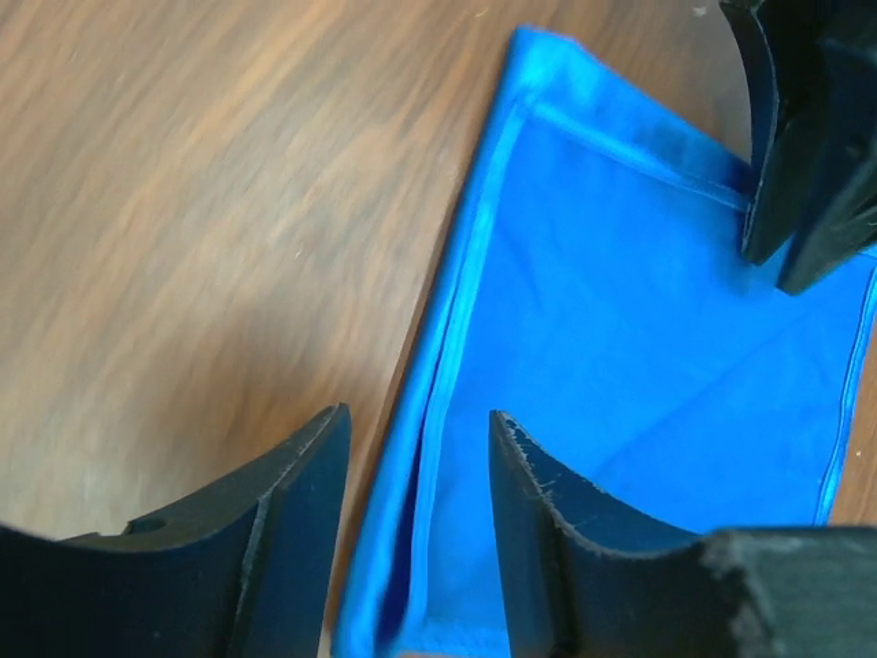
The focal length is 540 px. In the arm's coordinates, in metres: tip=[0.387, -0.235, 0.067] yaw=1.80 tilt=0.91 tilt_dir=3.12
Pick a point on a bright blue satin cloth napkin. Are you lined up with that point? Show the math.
Bright blue satin cloth napkin: pixel (598, 311)
Going straight down, the gripper lands at: (379, 403)
Offset right in the picture ≈ 0.095 m
Offset up in the picture ≈ 0.037 m
Picture right, in the arm's axes = (cos(yaw), sin(yaw)) = (cos(1.80), sin(1.80)) = (-0.227, 0.974)
Picture up, in the arm's axes = (-sin(yaw), cos(yaw)) = (-0.974, -0.227)
Move = offset right · picture right + offset up · picture up = 0.095 · (-0.227, 0.974) + 0.037 · (-0.974, -0.227) = (-0.058, 0.084) m
Target = tip + move = (0.387, -0.235) + (-0.058, 0.084) = (0.329, -0.151) m
Length of the move = √((-0.058)² + 0.084²) = 0.102 m
Lined up (within 0.02 m)? 0.102 ≥ 0.02, so no
